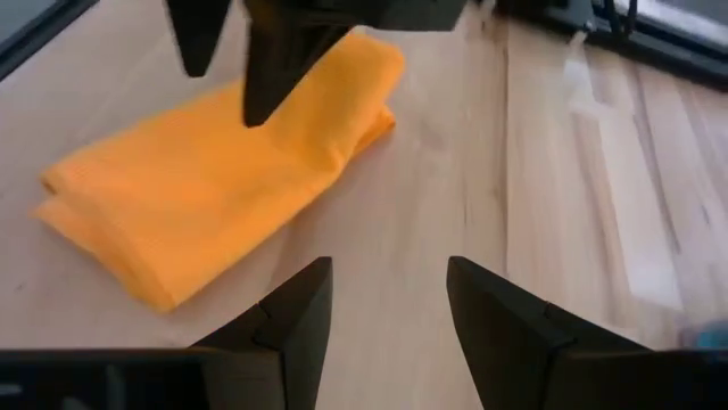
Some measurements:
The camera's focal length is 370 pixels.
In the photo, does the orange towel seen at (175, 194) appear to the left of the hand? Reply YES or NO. YES
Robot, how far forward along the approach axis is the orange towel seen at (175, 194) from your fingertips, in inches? 3.4 in
